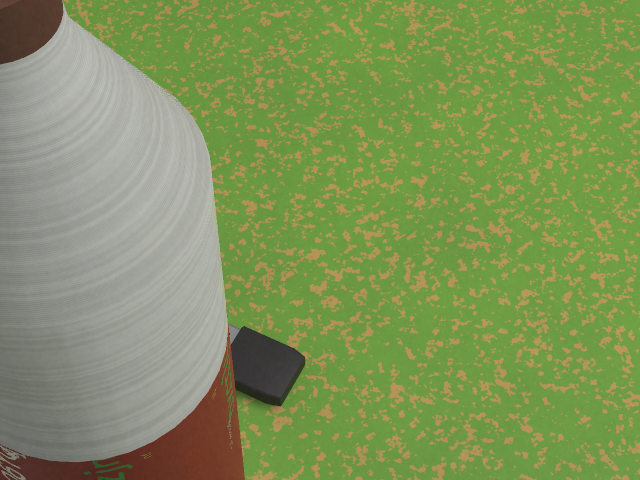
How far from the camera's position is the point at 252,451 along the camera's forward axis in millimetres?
550

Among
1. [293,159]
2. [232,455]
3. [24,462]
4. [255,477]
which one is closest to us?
[24,462]

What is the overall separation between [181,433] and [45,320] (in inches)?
3.55

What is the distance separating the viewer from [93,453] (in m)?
0.38

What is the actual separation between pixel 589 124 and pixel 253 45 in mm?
178

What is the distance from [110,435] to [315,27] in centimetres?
36.5

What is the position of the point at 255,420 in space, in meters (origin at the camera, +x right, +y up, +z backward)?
(-0.028, -0.078, -0.559)

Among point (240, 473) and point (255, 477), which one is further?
point (255, 477)

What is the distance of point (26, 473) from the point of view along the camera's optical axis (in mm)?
394

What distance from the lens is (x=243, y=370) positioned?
0.56m

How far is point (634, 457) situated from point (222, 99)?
26.9 centimetres

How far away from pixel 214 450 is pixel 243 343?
14.6 centimetres

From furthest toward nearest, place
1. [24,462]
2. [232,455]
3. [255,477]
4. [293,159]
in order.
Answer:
[293,159] → [255,477] → [232,455] → [24,462]

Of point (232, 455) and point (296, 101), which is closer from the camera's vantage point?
point (232, 455)

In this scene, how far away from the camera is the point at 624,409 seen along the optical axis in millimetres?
562

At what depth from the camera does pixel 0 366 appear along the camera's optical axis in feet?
1.10

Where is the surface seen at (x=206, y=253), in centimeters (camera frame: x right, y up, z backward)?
(-3.0, -0.4, -34.6)

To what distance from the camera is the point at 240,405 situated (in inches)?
22.15

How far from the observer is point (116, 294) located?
1.042 ft

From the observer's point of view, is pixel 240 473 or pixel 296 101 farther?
pixel 296 101

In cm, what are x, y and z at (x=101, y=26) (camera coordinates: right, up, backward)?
(-11.6, 11.3, -68.8)

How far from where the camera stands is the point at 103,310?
0.32 metres

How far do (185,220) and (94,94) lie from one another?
0.04 metres
